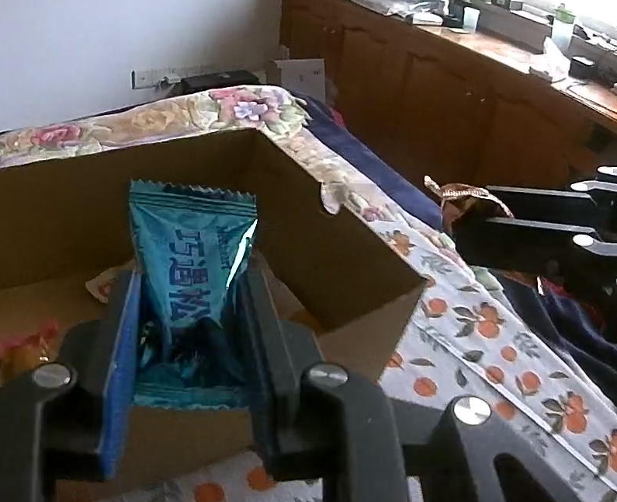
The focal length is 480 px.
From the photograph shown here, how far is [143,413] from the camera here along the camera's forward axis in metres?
0.21

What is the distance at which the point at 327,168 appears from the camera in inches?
44.36

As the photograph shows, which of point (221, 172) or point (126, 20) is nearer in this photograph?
point (221, 172)

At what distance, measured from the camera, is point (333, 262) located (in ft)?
1.24

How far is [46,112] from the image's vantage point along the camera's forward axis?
171.8cm

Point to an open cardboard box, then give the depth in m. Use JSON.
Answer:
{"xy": [350, 245], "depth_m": 0.361}

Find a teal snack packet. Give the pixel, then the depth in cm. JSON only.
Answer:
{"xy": [190, 261], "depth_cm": 12.2}

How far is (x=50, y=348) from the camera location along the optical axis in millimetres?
323

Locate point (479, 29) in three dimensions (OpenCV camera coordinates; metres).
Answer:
(0.705, -0.799, 1.631)

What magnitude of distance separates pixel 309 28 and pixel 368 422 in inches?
84.87

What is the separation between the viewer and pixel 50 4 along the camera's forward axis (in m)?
1.46

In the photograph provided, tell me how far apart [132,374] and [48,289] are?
35.0cm

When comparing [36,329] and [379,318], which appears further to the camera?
[36,329]

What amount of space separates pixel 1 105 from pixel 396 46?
159.6 centimetres

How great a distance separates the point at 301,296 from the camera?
420mm

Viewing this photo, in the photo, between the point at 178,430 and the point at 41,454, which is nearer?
the point at 41,454

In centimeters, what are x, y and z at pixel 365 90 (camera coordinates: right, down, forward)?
(24.6, -63.2, 185.3)

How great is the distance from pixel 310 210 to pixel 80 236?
0.669 feet

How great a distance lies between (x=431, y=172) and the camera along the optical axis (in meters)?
1.73
